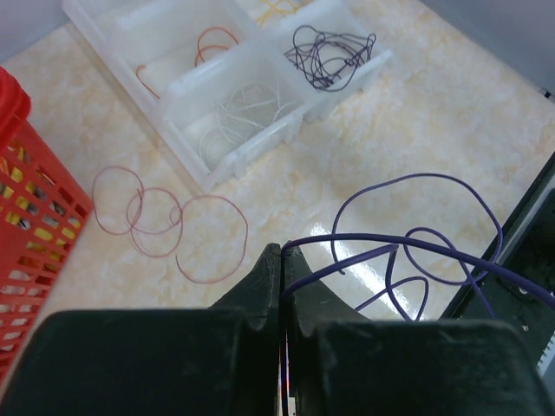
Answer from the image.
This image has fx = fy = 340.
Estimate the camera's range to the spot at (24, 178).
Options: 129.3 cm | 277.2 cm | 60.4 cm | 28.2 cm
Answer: 28.2 cm
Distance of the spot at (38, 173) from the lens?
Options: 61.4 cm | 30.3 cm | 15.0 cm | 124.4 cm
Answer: 30.3 cm
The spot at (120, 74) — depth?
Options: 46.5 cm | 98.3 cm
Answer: 46.5 cm
